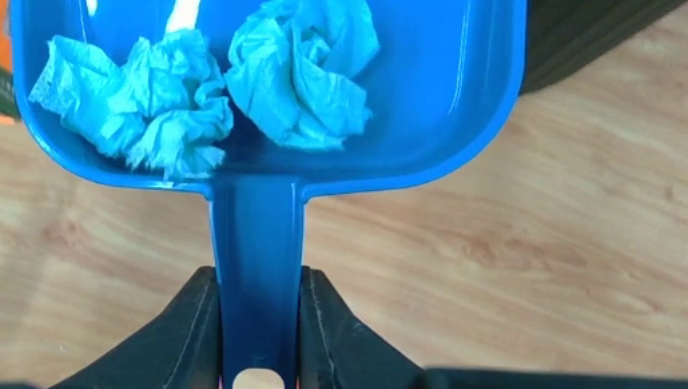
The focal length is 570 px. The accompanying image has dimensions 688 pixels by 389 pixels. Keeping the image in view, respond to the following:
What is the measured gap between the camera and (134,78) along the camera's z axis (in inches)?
5.04

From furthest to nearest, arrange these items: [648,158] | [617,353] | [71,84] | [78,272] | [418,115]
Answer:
[648,158]
[617,353]
[78,272]
[418,115]
[71,84]

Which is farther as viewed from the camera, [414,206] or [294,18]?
[414,206]

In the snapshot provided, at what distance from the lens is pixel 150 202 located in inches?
15.50

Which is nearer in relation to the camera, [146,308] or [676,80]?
[146,308]

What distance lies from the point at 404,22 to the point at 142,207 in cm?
29.8

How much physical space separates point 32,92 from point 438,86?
96 mm

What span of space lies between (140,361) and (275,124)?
70mm

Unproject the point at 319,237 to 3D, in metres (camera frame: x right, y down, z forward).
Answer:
(-0.018, 0.030, 0.401)

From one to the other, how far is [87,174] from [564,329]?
0.361m

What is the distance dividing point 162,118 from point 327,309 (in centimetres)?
5.7

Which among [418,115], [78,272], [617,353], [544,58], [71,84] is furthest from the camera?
[617,353]

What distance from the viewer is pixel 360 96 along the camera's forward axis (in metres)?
0.141

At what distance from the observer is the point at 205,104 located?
5.27 inches

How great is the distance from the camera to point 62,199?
0.387 meters

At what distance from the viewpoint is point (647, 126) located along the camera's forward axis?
1.445 ft

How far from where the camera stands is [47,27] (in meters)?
0.129

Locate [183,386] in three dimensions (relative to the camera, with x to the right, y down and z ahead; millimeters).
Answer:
(-23, 27, 78)

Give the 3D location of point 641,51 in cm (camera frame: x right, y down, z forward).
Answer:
(21.1, -10.3, 45.1)

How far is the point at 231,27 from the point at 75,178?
0.988 ft

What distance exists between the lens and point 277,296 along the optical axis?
126mm

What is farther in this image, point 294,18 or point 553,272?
point 553,272

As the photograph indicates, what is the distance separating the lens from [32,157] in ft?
1.282
